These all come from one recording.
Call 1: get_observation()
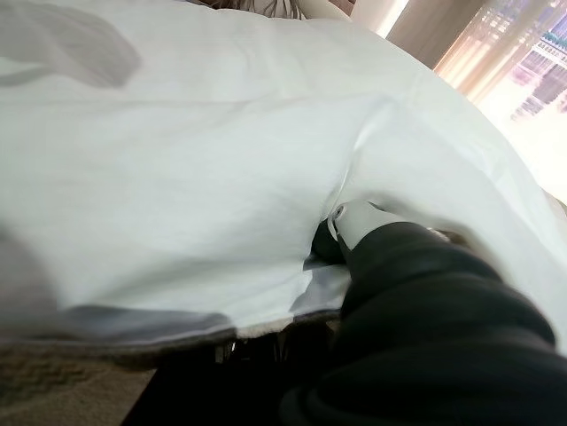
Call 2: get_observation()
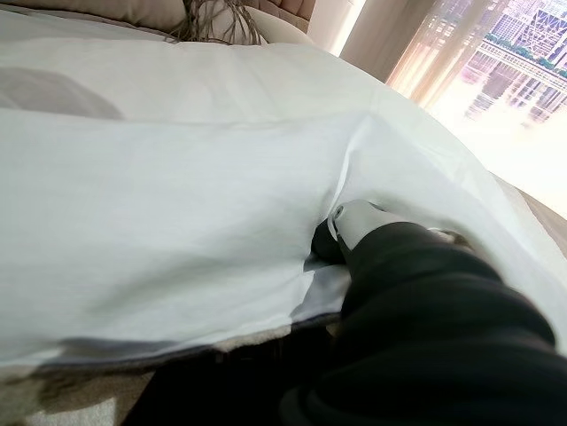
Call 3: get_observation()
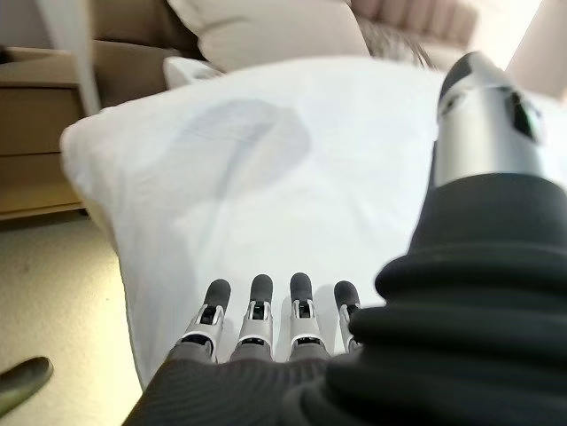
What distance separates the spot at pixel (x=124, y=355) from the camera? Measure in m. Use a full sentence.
The camera depth at the spot at pixel (x=124, y=355) is 0.48 m.
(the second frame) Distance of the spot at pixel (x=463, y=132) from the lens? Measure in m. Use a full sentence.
The spot at pixel (x=463, y=132) appears at a camera distance of 2.55 m.
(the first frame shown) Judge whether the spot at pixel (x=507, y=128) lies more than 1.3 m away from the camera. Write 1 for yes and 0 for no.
1
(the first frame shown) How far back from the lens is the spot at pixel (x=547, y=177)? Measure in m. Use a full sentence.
The camera's distance to the spot at pixel (x=547, y=177) comes out to 2.31 m.
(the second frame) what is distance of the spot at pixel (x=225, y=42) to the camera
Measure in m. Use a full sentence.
Along the camera's viewing axis, the spot at pixel (x=225, y=42) is 0.97 m out.
